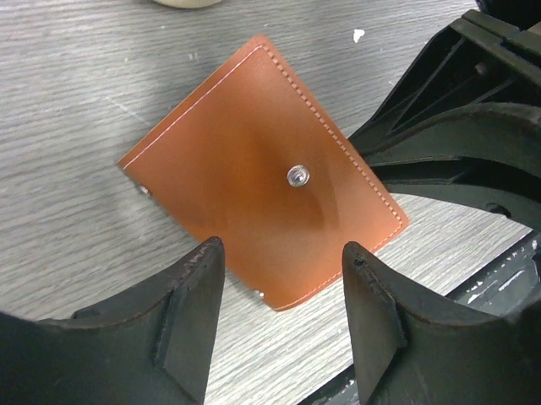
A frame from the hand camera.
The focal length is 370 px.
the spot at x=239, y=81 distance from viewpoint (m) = 0.136
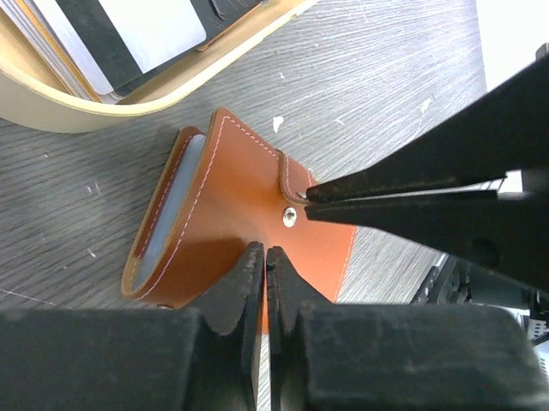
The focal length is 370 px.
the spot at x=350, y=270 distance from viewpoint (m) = 0.254
